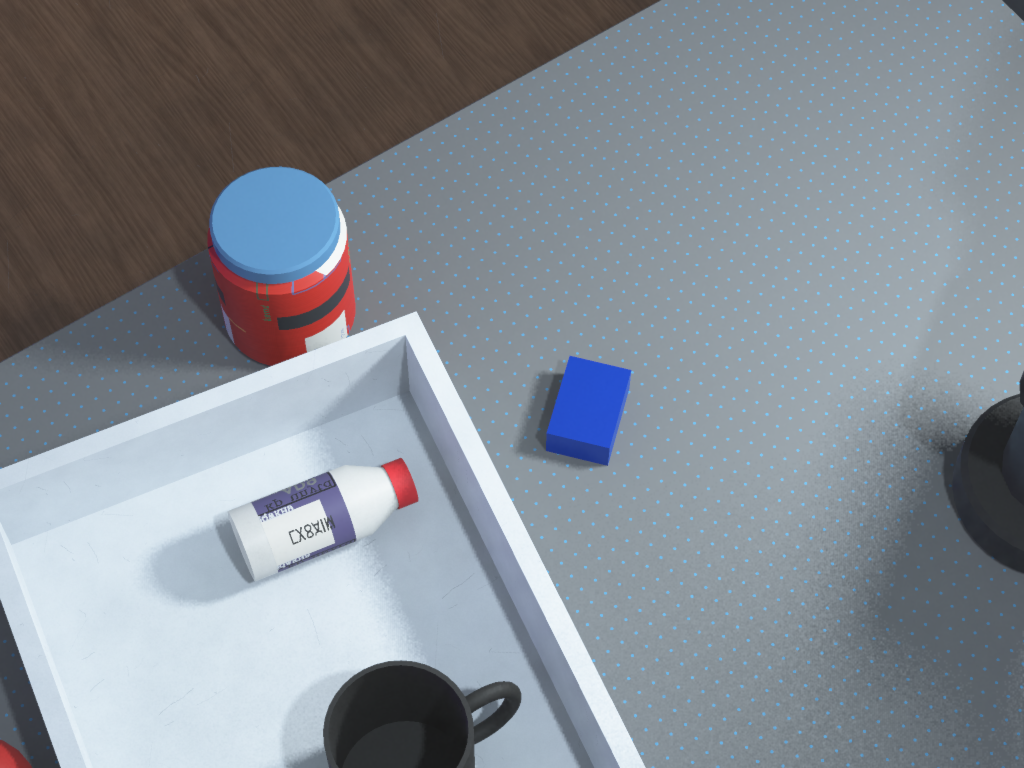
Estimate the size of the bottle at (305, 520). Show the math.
True span ~ 11.6 cm
Endpoints: (239, 547), (412, 478)
Span in pixels = sqrt((412 - 239)**2 + (547 - 478)**2) = 186 px
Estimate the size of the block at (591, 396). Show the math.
True span ~ 6.5 cm
Endpoints: (575, 457), (601, 363)
Span in pixels = sqrt((601 - 575)**2 + (457 - 363)**2) = 98 px
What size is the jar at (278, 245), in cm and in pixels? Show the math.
True span ~ 12.5 cm
Endpoints: (261, 168), (303, 353)
Span in pixels = sqrt((303 - 261)**2 + (353 - 168)**2) = 190 px
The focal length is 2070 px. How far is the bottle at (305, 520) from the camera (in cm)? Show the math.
Distance from the camera = focal length * true span / span in pixels = 2070 * 11.6 / 186 = 129.1 cm
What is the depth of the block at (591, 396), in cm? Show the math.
Distance from the camera = focal length * true span / span in pixels = 2070 * 6.5 / 98 = 137.3 cm
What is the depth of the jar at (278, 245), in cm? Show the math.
Distance from the camera = focal length * true span / span in pixels = 2070 * 12.5 / 190 = 136.2 cm
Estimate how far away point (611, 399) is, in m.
1.340
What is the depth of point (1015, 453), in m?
1.273
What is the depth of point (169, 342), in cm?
138.8
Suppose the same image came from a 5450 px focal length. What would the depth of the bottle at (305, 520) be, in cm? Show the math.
Distance from the camera = focal length * true span / span in pixels = 5450 * 11.6 / 186 = 339.9 cm
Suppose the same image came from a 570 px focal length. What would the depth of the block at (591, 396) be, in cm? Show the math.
Distance from the camera = focal length * true span / span in pixels = 570 * 6.5 / 98 = 37.8 cm
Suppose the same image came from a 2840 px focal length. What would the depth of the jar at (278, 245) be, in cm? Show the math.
Distance from the camera = focal length * true span / span in pixels = 2840 * 12.5 / 190 = 186.8 cm
